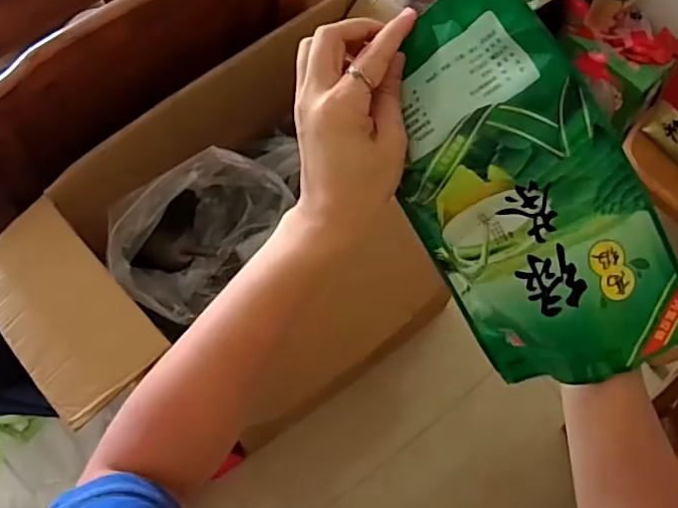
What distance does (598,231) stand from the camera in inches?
13.93

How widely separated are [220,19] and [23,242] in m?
0.48

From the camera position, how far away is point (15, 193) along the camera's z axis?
85.1 centimetres

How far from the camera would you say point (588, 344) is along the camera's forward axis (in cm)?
38.0

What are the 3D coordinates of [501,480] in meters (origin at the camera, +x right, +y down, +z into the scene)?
(0.420, 0.559, 1.430)

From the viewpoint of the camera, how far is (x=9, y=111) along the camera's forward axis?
0.74 m

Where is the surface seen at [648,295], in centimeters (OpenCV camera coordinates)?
(19.8, 2.7, 35.6)

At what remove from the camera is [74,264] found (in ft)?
2.34

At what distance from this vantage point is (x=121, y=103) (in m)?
0.91

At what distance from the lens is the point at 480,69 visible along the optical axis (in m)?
0.35

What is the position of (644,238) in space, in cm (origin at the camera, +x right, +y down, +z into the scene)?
(18.9, -0.8, 34.5)

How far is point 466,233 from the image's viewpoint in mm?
401

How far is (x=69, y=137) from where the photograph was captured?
0.87 m
